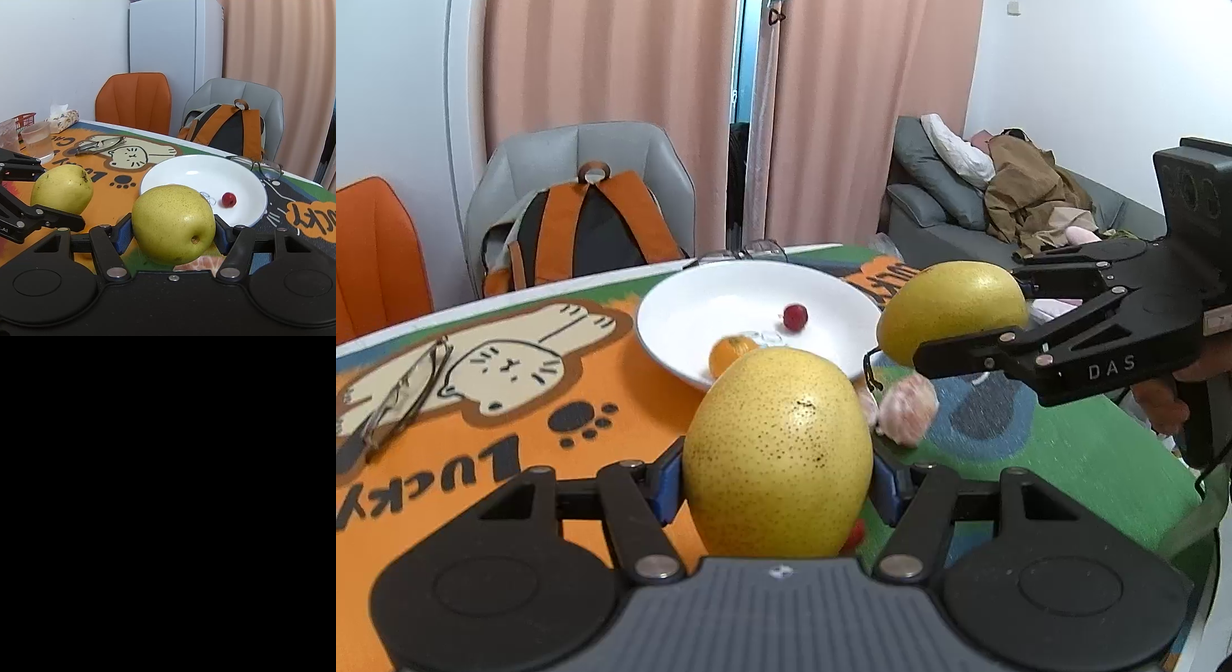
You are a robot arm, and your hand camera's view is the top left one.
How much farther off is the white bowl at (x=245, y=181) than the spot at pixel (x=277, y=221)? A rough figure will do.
5 cm
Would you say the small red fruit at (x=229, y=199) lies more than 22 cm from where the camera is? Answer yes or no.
yes
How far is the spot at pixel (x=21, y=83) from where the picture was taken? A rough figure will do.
64 cm
